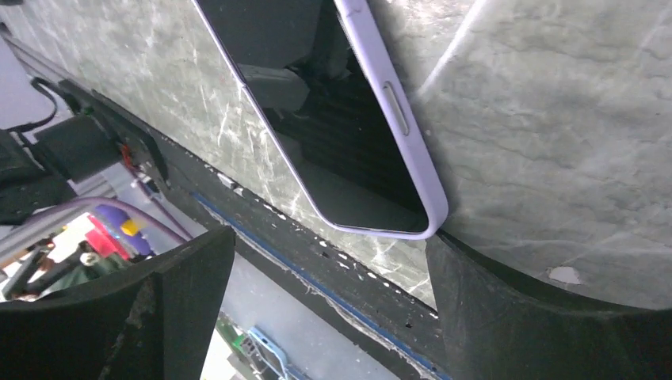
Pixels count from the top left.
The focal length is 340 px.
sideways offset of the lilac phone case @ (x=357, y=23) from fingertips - right 1.0cm
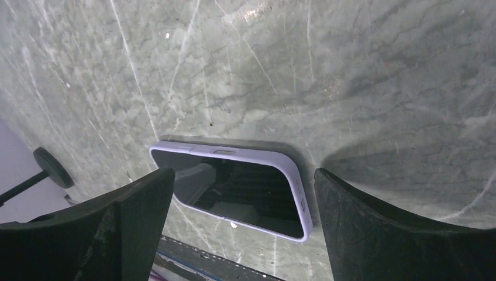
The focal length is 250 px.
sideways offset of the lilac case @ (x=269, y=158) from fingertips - right 1.6cm
